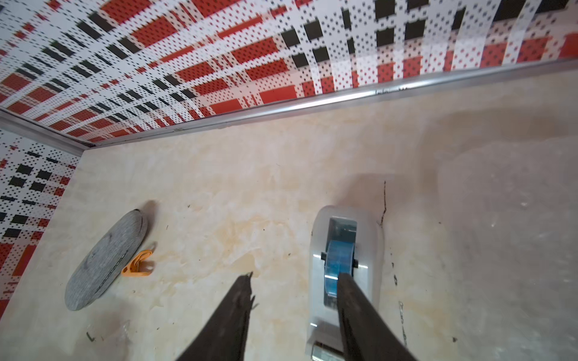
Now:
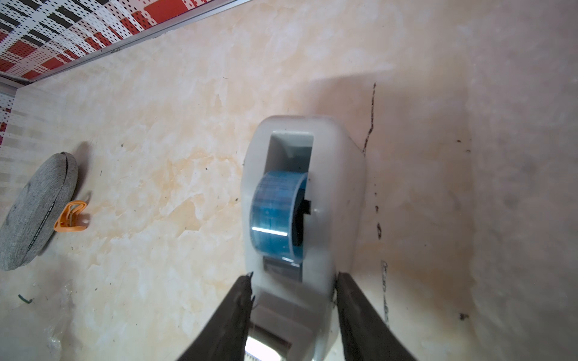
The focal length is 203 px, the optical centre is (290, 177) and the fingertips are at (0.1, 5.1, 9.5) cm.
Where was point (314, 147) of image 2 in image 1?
[357, 228]
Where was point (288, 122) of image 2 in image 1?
[339, 210]
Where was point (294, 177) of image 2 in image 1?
[348, 245]
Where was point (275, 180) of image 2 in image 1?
[338, 247]
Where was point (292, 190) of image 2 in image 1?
[349, 253]
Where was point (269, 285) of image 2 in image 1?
[331, 317]
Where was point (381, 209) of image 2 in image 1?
[395, 265]
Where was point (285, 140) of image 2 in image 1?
[337, 220]
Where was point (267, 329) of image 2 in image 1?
[332, 346]
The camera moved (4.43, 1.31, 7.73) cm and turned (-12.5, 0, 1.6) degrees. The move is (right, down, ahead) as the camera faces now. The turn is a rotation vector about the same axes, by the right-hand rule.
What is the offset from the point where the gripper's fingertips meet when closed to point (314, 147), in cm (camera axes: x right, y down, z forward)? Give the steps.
In image 1: (357, 228)
Lens distortion: small
Without the rotation = (357, 228) rotated by (12.5, 0, -1.6) degrees = (356, 181)
Parallax in x = 356 − 314 = 42 px
Pixels from centre = 356 − 290 = 66 px
Depth = (focal length × move right − pixels from centre × move ahead) / parallax = (203 × 4.43 − 66 × 7.73) / 42 = (899.29 − 510.18) / 42 = 389.11 / 42 = 9.3 cm
Right of the camera = (x − centre x) × depth / focal length = (314 − 290) × 9.3 / 203 = 1.1 cm
Down from the camera = (y − centre y) × depth / focal length = (147 − 177) × 9.3 / 203 = -1.4 cm
Offset = (right, down, depth) − fingertips = (1.1, -1.4, 9.3) − (0.1, 5.1, 9.5) = (1.0, -6.5, -0.2) cm
Would the fingertips close on that exact spot? no
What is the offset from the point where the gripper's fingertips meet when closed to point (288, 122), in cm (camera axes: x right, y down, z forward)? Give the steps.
In image 1: (339, 210)
Lens distortion: small
Without the rotation = (339, 210) rotated by (12.5, 0, -1.6) degrees = (339, 164)
Parallax in x = 339 − 288 = 51 px
Pixels from centre = 339 − 290 = 49 px
Depth = (focal length × move right − pixels from centre × move ahead) / parallax = (203 × 4.43 − 49 × 7.73) / 51 = (899.29 − 378.77) / 51 = 520.52 / 51 = 10.2 cm
Right of the camera ≈ -0.1 cm
Down from the camera ≈ -2.6 cm
Offset = (right, down, depth) − fingertips = (-0.1, -2.6, 10.2) − (0.1, 5.1, 9.5) = (-0.2, -7.7, 0.7) cm
Would the fingertips close on that exact spot? no
